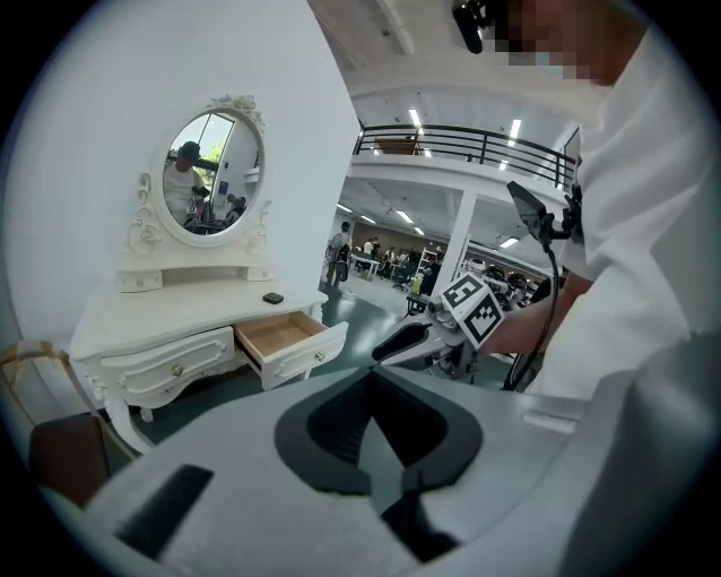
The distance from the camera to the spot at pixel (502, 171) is 206.5 cm.
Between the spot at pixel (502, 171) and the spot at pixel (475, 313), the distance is 362.5 cm.
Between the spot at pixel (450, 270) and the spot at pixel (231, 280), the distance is 303.9 cm.
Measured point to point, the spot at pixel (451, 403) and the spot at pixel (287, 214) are 123.1 cm apart.
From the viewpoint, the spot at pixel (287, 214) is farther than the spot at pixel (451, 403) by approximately 97.4 cm.
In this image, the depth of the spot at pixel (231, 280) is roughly 77.5 cm.
